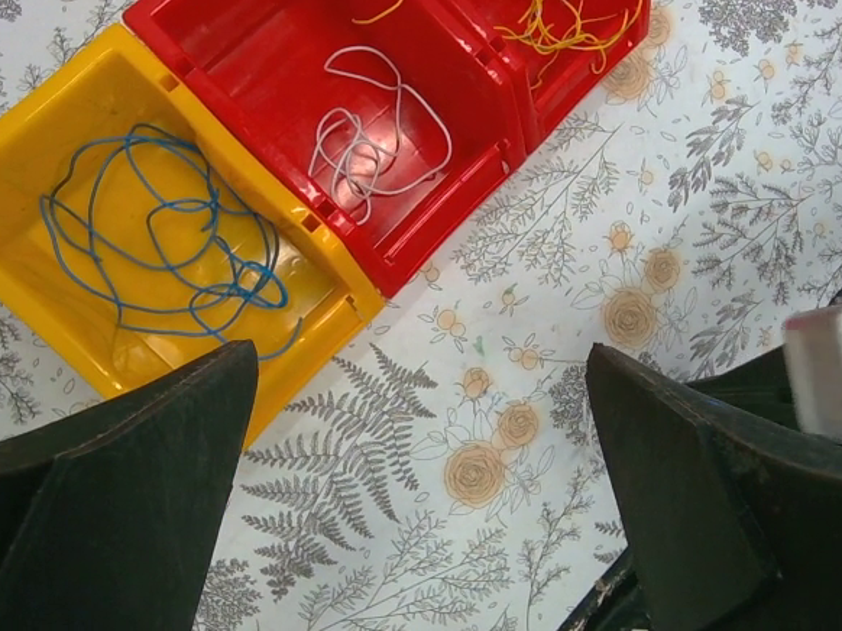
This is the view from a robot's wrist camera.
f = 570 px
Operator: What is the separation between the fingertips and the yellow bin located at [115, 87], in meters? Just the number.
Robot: 0.217
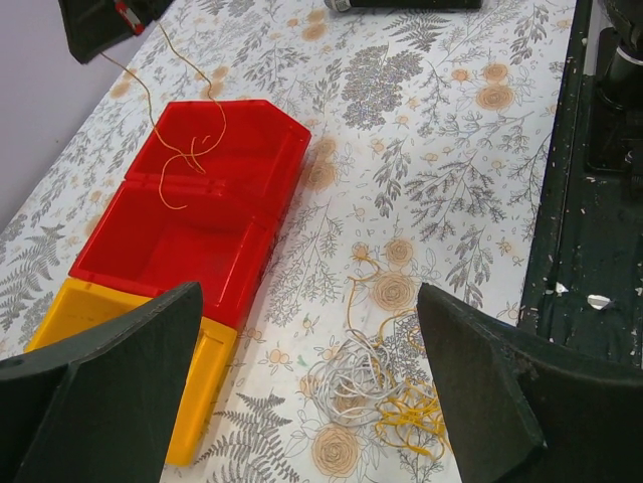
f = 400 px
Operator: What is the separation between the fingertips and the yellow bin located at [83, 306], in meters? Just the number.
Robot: 0.347
